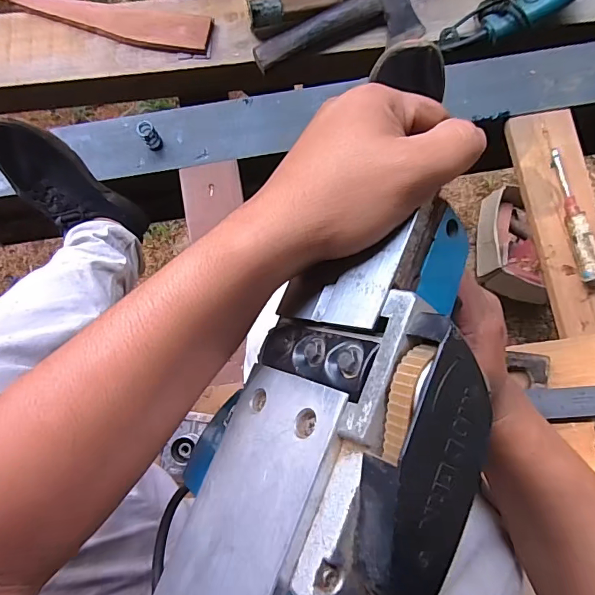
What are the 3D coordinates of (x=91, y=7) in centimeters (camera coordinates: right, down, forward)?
(-37.2, -52.1, 76.0)

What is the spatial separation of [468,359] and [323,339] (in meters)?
0.07

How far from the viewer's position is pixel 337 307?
0.21 meters

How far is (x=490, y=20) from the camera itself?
717 millimetres

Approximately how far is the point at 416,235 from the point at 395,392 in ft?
0.24

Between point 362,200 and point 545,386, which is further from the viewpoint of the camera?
point 545,386

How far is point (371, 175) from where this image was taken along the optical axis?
19.1 centimetres

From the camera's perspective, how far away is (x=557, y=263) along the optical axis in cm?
64.3

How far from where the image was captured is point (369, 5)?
72.9cm

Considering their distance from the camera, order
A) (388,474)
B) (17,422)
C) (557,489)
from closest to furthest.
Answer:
(388,474) → (17,422) → (557,489)

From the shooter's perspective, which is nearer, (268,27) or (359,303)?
(359,303)

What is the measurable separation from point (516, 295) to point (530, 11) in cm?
91.8

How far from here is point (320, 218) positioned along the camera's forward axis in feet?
0.65

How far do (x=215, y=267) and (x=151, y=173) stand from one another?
54.2cm

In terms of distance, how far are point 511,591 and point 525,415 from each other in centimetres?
15.0

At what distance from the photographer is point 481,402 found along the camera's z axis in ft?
0.61

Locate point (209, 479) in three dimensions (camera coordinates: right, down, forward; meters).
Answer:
(-0.046, 0.095, 0.223)

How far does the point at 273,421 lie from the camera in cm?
20.9

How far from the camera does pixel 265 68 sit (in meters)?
0.72

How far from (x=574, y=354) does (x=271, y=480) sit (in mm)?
568

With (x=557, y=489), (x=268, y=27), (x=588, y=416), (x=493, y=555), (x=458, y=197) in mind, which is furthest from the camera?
(x=458, y=197)

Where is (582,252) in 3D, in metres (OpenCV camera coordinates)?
(0.386, -0.061, 0.626)

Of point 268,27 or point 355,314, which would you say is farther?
point 268,27
